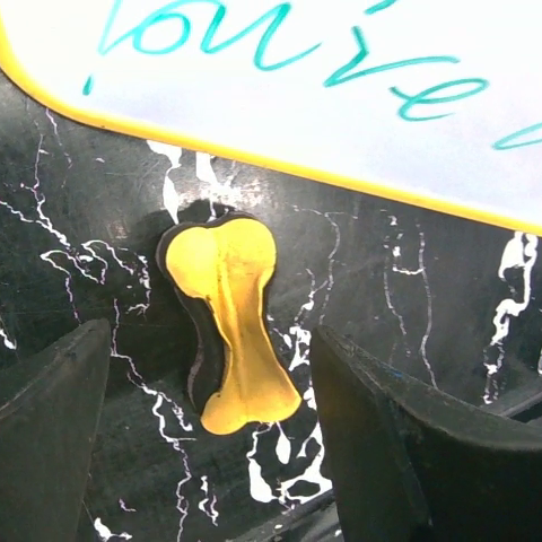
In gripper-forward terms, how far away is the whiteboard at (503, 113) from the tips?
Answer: 1.7 centimetres
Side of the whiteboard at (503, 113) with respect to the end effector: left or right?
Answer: right
